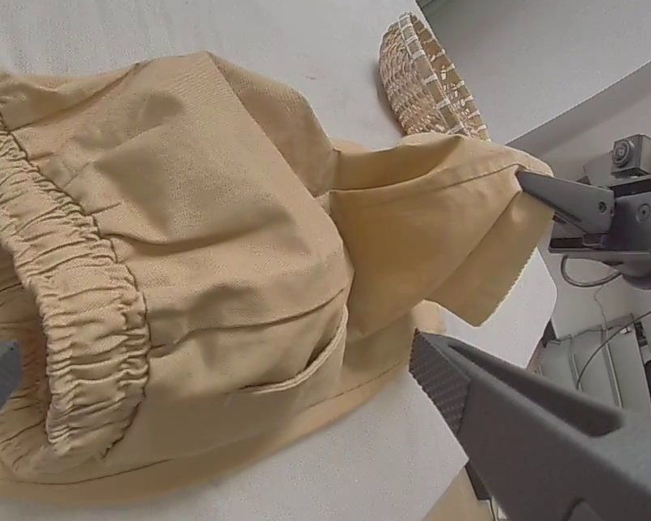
From the lens, point 401,5 is about 0.980 m away.
Measured from the camera, the closer of point 297,69 and point 256,371 is point 256,371.
Looking through the camera, point 187,348 is about 0.123 m away.
Of the pair point 98,329 and point 272,255, the one farther out is point 272,255.
Point 157,262 is at a depth of 0.127 m.
